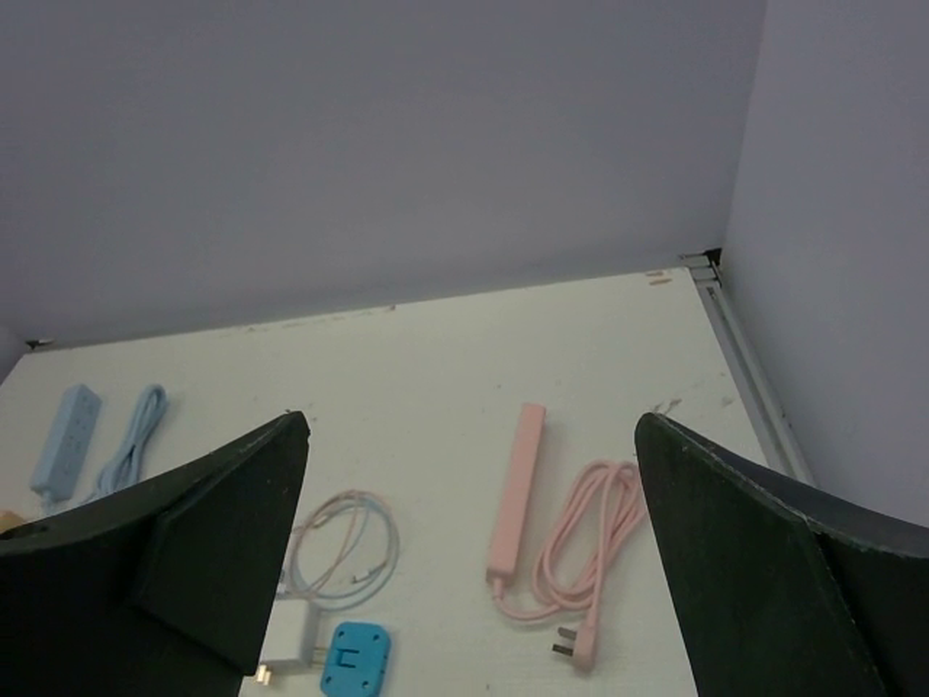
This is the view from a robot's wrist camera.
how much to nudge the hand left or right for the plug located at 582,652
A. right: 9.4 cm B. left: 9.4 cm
A.
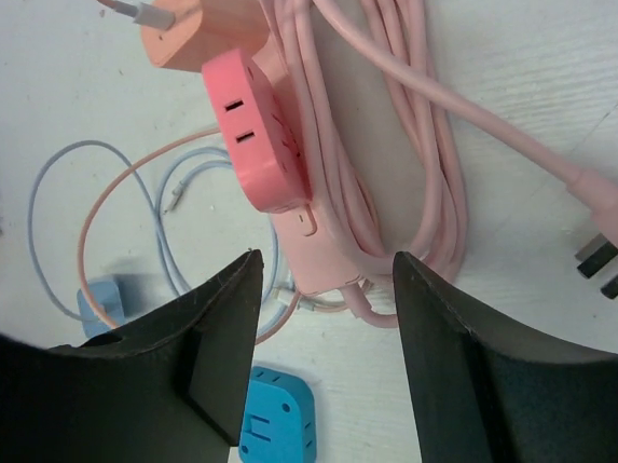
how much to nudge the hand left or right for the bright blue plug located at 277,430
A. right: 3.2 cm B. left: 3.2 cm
B.
